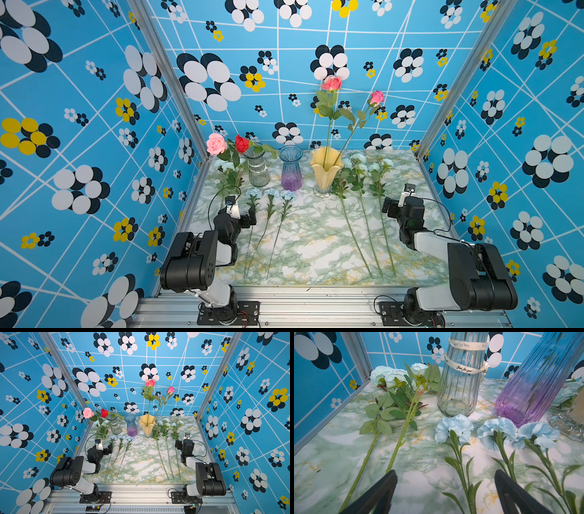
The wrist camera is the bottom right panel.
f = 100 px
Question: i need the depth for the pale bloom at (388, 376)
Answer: about 0.269 m

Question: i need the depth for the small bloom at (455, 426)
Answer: about 0.178 m

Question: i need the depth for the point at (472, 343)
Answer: about 0.166 m

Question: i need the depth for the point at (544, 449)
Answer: about 0.196 m

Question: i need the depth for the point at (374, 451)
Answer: about 0.181 m

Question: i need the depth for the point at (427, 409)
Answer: about 0.278 m

